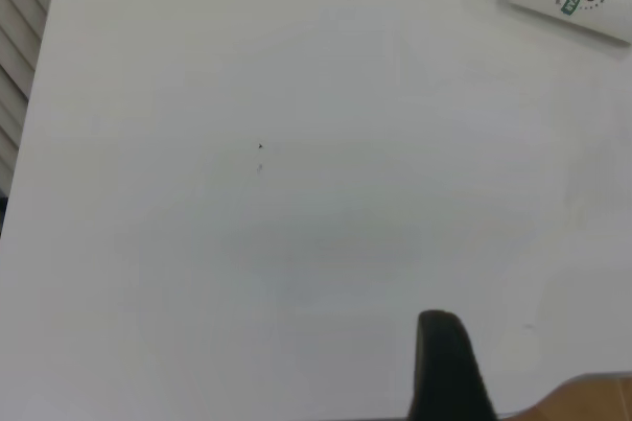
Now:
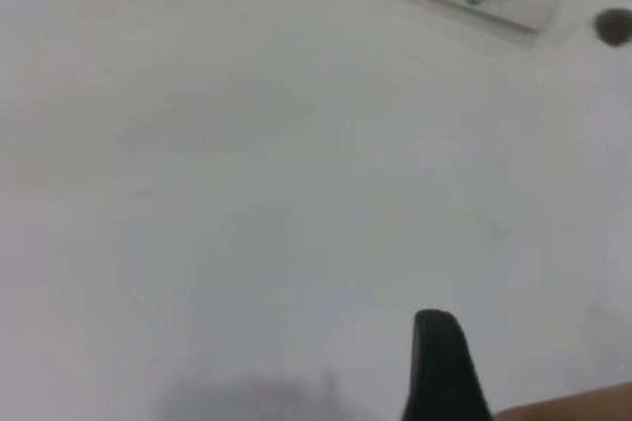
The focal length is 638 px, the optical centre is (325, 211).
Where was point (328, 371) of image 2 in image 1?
[404, 318]
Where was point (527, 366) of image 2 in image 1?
[605, 340]
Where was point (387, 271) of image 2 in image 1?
[468, 237]
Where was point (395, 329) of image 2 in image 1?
[472, 289]
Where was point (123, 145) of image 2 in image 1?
[245, 112]
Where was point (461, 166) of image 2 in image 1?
[548, 154]
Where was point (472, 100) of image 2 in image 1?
[563, 99]
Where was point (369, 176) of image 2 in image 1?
[459, 154]
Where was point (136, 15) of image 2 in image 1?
[270, 15]
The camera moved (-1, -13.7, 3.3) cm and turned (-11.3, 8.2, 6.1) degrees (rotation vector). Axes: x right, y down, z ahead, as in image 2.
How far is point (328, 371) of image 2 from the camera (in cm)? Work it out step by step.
Same point in image 1: (404, 318)
Lens distortion: small
Without the rotation = (404, 318) rotated by (11.3, -8.2, -6.1) degrees = (316, 187)
Shift in y = 187 - 371 = -184 px
Pixels from centre = 187 - 211 = -24 px
Depth = (focal length * move down - pixels from centre * move ahead) / shift = (638 * (-13.7) - (-24) * 3.3) / (-184) = (-8740.6 - (-79.2)) / (-184) = -8661.4 / (-184) = 47.1 cm
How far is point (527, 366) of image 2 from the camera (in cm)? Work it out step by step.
Same point in image 1: (605, 340)
Lens distortion: small
Without the rotation = (605, 340) rotated by (11.3, -8.2, -6.1) degrees = (503, 186)
Shift in y = 186 - 366 = -180 px
Pixels from centre = 186 - 211 = -25 px
Depth = (focal length * move down - pixels from centre * move ahead) / shift = (638 * (-13.7) - (-25) * 3.3) / (-180) = (-8740.6 - (-82.5)) / (-180) = -8658.1 / (-180) = 48.1 cm
